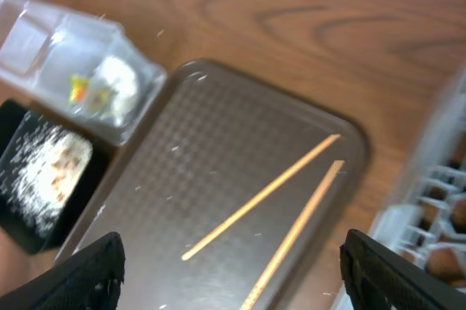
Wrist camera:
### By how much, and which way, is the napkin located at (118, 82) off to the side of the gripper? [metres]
0.174 metres to the left, more or less.

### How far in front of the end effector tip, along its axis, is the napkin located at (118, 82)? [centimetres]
I'd say 37.2 centimetres.

